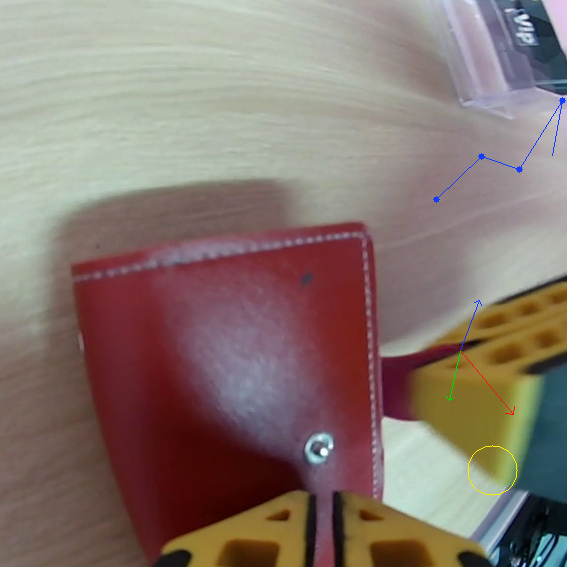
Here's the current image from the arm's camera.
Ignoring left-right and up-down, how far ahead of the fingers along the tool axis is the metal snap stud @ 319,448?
around 1.2 cm
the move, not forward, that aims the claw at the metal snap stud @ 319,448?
left by 0.2 cm, up by 0.9 cm
